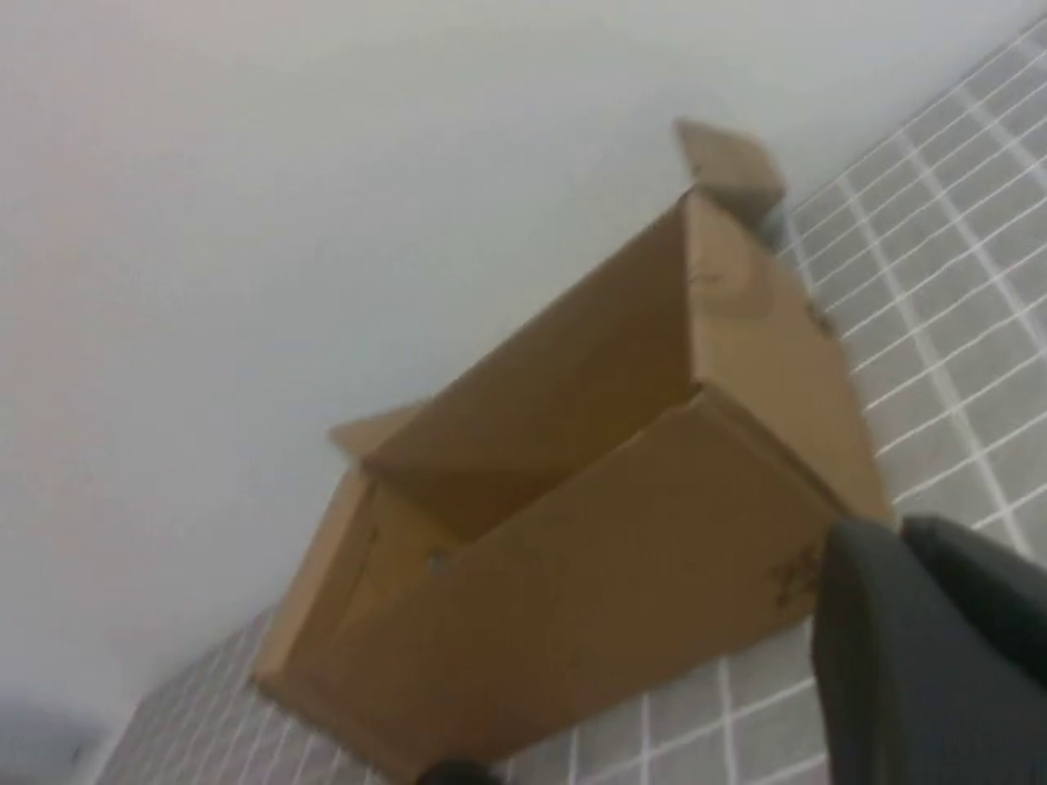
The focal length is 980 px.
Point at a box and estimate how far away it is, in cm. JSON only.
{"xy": [606, 511], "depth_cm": 41.6}
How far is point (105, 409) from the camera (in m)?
0.898
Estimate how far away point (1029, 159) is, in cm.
56.0
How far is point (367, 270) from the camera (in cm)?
80.5
